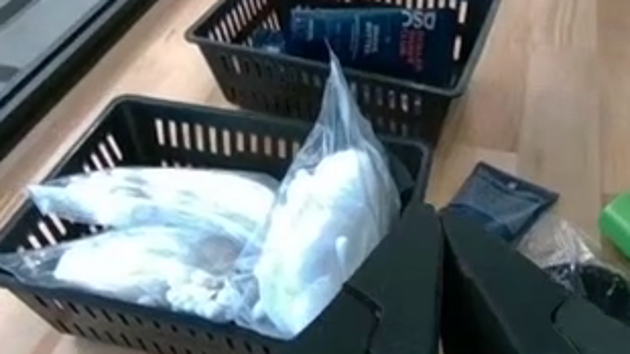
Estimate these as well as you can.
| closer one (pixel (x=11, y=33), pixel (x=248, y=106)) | Pixel (x=248, y=106). |
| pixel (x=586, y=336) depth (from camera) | 0.063 m. |
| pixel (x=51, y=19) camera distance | 2.203 m. |
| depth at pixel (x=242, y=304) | 0.221 m. |
